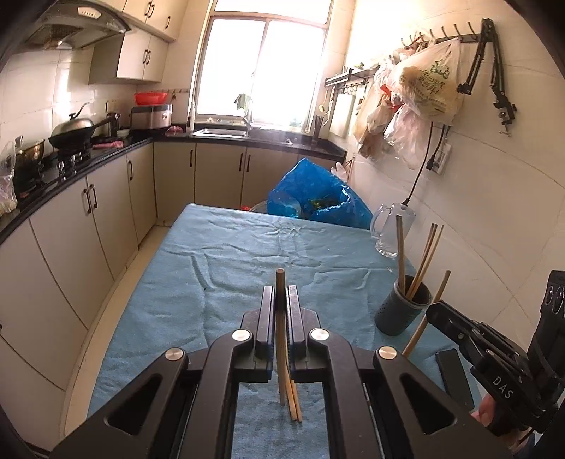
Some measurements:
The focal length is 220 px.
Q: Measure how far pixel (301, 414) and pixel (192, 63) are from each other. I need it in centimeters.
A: ~230cm
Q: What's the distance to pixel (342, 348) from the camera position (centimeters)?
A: 7cm.
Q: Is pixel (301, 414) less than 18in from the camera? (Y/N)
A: Y
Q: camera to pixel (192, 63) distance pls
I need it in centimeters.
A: Estimated at 137cm.
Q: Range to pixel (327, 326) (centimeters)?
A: 36cm or so.
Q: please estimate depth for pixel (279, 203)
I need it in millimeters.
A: 839mm or so.
